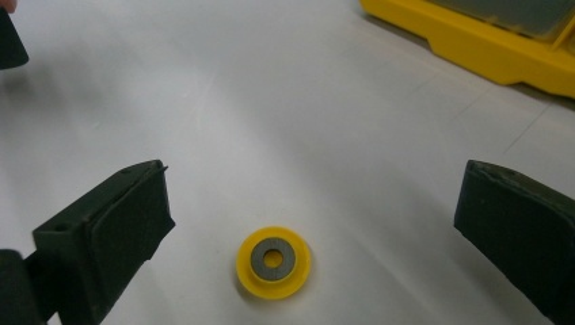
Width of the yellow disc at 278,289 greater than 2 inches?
No
